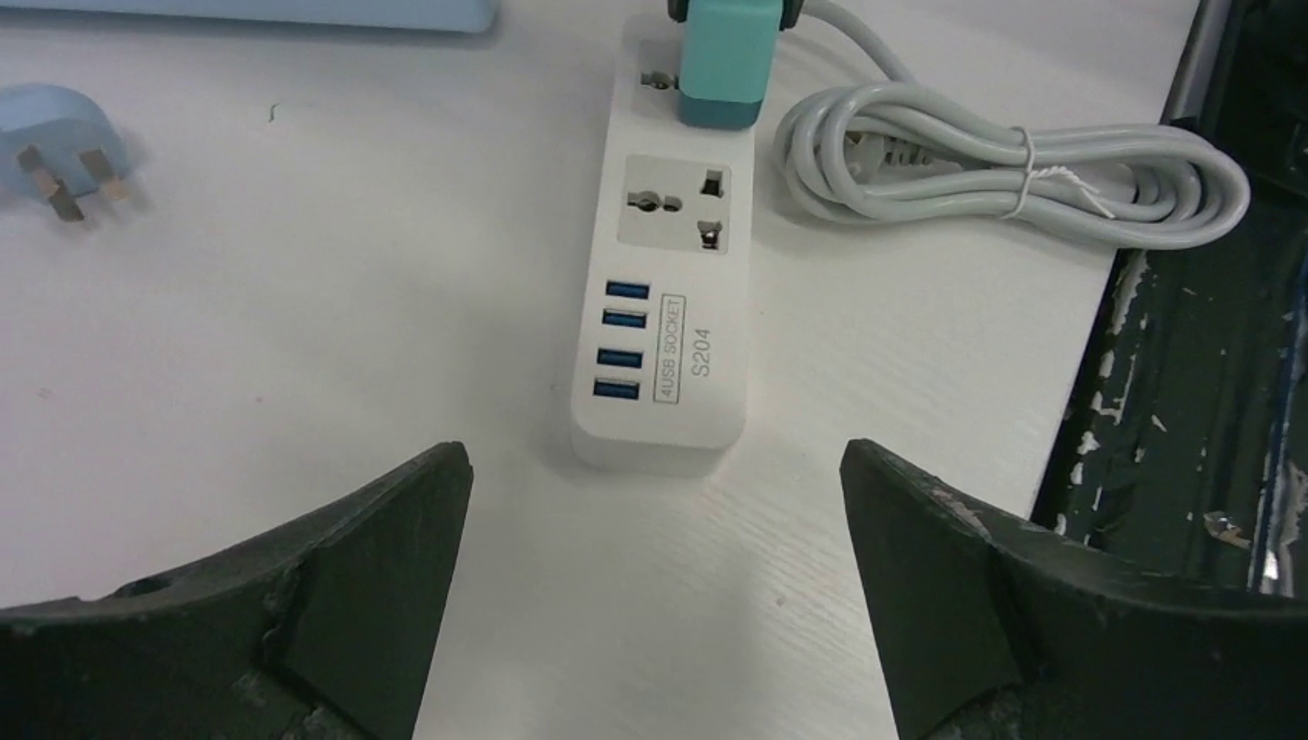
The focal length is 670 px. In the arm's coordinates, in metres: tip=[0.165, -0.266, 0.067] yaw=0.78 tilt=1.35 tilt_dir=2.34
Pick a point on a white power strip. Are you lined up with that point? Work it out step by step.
White power strip: at (660, 369)
Going straight down, the gripper lands at: (647, 519)
Error right in the image ≈ 0.003 m
Error up in the image ≈ 0.034 m
Image right, in the arm's axes = (cos(yaw), sin(yaw)) = (cos(0.78), sin(0.78)) = (0.711, 0.703)
Image up, in the arm's axes = (-sin(yaw), cos(yaw)) = (-0.703, 0.711)
Move = error right × image right + error up × image up = 0.003 × (0.711, 0.703) + 0.034 × (-0.703, 0.711) = (-0.022, 0.026) m
New position = tip + move = (0.165, -0.266) + (-0.022, 0.026) = (0.143, -0.240) m
Distance to move = √((-0.022)² + 0.026²) = 0.034 m
Lined up (within 0.02 m)? 0.034 ≥ 0.02, so no
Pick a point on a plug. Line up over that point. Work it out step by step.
Plug: at (60, 145)
Going straight down, the gripper lands at: (647, 519)
Error right in the image ≈ -0.189 m
Error up in the image ≈ 0.111 m
Image right, in the arm's axes = (cos(yaw), sin(yaw)) = (cos(0.78), sin(0.78)) = (0.711, 0.703)
Image up, in the arm's axes = (-sin(yaw), cos(yaw)) = (-0.703, 0.711)
Move = error right × image right + error up × image up = -0.189 × (0.711, 0.703) + 0.111 × (-0.703, 0.711) = (-0.212, -0.054) m
New position = tip + move = (0.165, -0.266) + (-0.212, -0.054) = (-0.047, -0.320) m
Distance to move = √((-0.212)² + (-0.054)²) = 0.219 m
Lined up to begin with (within 0.02 m)? 0.219 ≥ 0.02, so no
